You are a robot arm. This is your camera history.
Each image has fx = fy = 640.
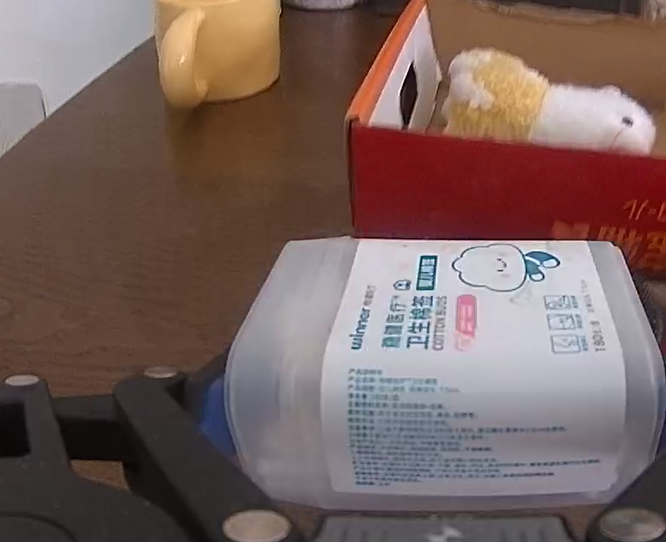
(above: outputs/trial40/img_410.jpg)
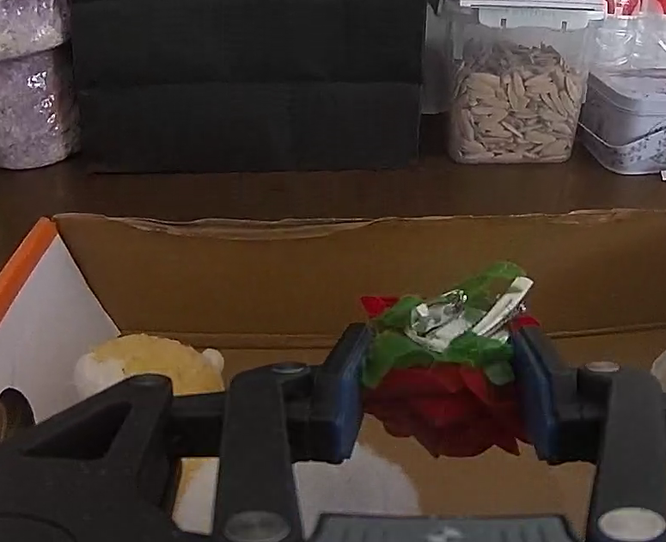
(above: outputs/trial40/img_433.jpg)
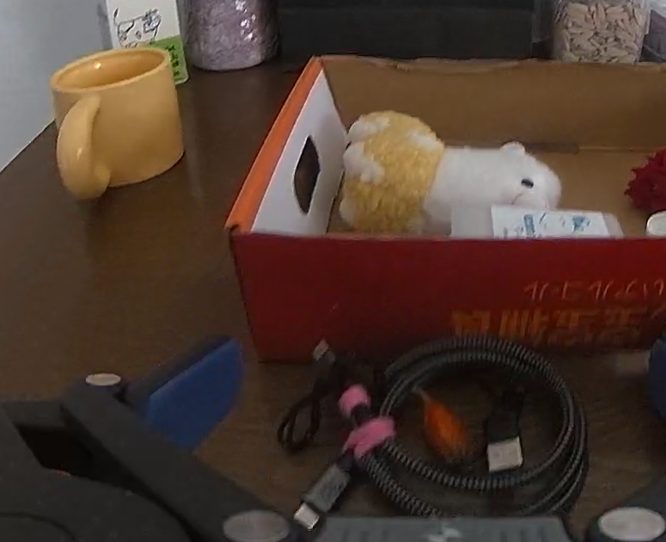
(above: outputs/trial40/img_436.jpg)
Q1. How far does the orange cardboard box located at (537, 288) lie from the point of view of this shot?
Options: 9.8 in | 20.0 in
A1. 9.8 in

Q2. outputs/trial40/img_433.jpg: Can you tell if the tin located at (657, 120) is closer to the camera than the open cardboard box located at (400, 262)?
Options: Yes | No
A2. No

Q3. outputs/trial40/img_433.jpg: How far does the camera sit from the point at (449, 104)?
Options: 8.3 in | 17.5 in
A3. 17.5 in

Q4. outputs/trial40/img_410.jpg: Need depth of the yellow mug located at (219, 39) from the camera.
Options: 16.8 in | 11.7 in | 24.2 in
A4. 16.8 in

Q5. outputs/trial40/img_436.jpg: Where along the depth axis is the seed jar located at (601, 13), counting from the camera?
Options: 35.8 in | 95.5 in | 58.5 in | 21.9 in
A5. 21.9 in

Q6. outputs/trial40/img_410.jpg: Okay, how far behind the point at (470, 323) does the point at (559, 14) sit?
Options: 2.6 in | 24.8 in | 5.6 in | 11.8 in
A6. 11.8 in

